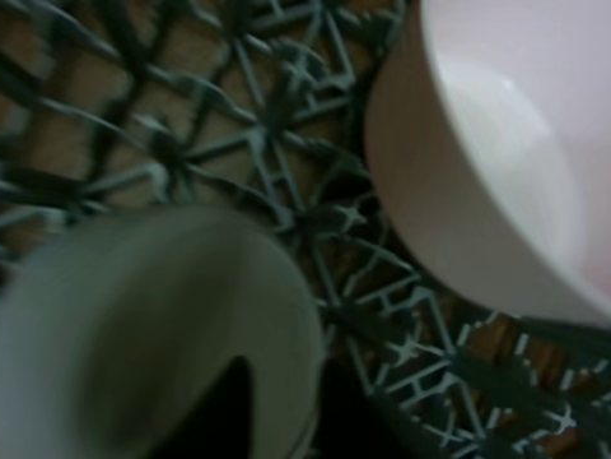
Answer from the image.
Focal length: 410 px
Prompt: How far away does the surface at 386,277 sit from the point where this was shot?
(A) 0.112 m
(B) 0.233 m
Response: (B)

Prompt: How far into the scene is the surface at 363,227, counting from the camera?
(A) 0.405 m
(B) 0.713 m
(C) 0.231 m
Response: (C)

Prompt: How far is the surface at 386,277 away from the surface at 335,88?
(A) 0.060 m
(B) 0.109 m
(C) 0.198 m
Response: (B)

